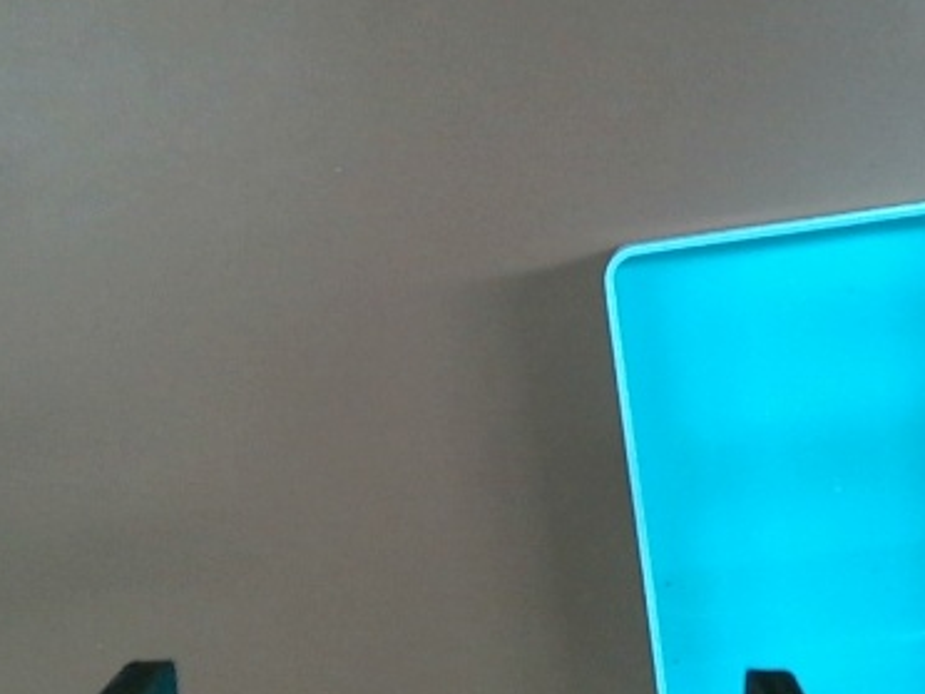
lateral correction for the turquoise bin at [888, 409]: Right.
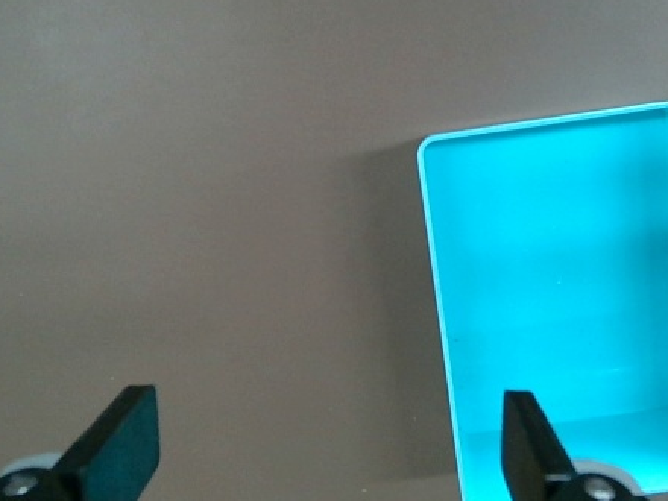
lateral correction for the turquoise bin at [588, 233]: Right.
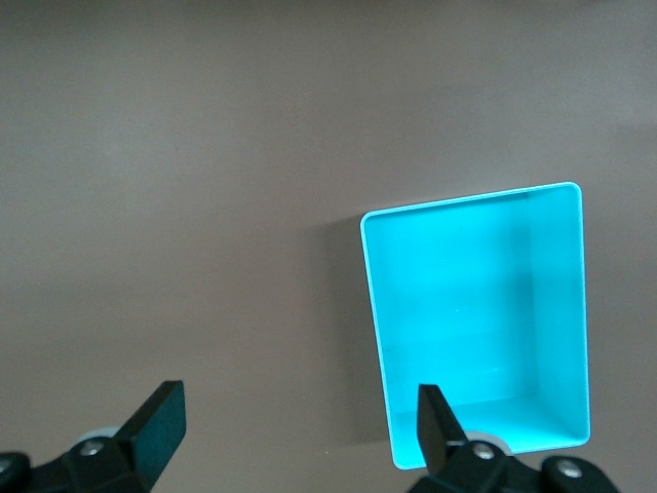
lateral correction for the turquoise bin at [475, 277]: Right.
